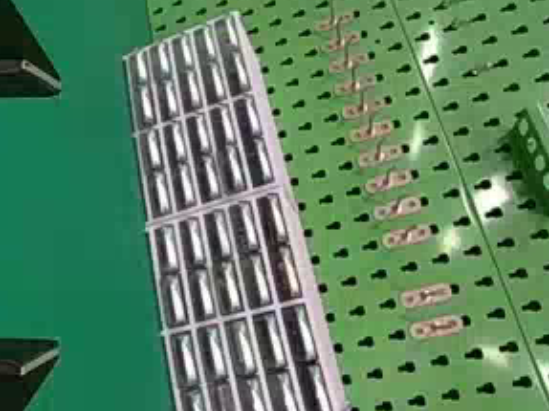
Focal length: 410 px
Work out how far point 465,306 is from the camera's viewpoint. 65.3cm
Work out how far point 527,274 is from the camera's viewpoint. 65.2cm
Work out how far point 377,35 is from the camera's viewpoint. 80.8cm
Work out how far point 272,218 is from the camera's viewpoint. 58.9cm
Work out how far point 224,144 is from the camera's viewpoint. 64.4cm
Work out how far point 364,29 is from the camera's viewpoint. 81.7cm
